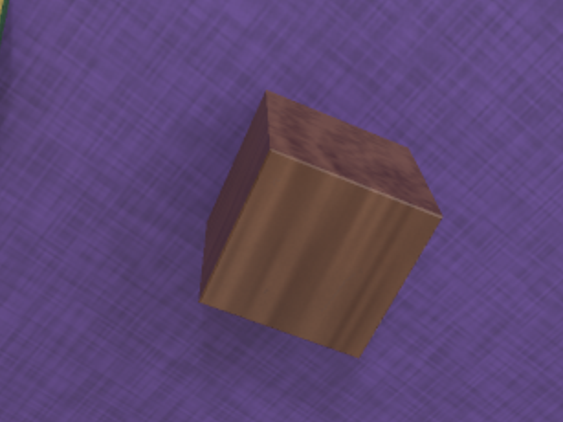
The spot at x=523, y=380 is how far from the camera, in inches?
10.7 inches
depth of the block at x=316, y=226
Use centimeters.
18.9 centimeters
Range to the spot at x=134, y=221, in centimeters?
23.8 centimeters
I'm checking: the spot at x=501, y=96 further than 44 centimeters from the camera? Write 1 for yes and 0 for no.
0
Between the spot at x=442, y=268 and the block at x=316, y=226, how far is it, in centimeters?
7.6 centimeters
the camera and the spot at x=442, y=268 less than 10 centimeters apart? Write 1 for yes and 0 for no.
0
